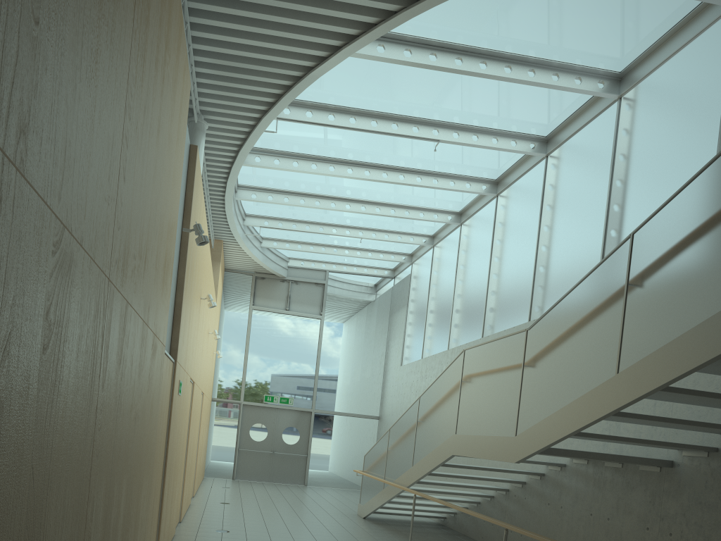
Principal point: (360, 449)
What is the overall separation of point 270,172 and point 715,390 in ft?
27.1

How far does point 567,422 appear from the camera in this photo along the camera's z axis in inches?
185

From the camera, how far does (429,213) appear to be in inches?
474

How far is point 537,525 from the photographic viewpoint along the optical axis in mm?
8032

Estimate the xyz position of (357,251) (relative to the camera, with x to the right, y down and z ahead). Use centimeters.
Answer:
(-8, -502, 1518)

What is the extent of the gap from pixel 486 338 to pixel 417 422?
268 cm

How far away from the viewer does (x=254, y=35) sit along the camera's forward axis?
5.87m

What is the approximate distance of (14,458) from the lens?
162 centimetres

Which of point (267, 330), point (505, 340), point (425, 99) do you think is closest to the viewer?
point (505, 340)

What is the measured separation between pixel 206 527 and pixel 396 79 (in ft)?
20.8

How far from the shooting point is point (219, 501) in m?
11.4

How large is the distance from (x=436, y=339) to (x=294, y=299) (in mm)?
5323

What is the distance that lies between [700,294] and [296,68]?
5056mm

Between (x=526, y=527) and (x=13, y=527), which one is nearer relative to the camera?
(x=13, y=527)

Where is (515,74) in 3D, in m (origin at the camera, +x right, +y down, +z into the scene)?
(1.78, -4.32, 6.89)

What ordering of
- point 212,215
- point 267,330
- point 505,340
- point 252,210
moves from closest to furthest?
point 505,340
point 212,215
point 252,210
point 267,330

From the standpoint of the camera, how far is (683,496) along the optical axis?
218 inches

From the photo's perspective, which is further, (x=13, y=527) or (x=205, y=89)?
(x=205, y=89)

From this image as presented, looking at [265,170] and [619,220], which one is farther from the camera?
[265,170]

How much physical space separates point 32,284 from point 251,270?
50.7 feet

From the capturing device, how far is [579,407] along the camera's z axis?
457 centimetres

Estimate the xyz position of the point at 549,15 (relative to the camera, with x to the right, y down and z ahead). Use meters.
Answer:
(1.92, -4.42, 6.09)

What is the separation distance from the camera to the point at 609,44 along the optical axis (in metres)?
6.54
